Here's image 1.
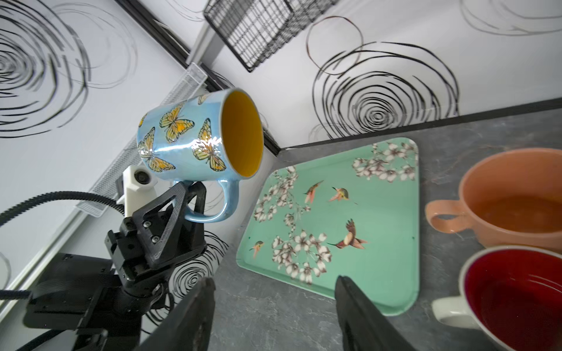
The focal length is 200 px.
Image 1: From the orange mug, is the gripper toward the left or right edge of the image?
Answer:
left
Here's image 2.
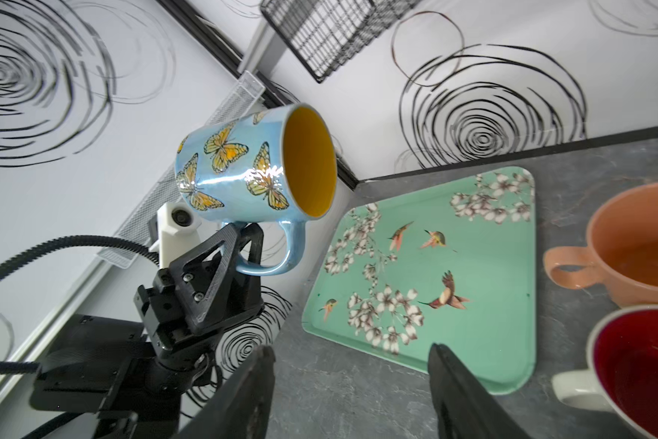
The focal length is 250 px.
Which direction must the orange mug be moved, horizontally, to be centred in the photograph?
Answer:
left
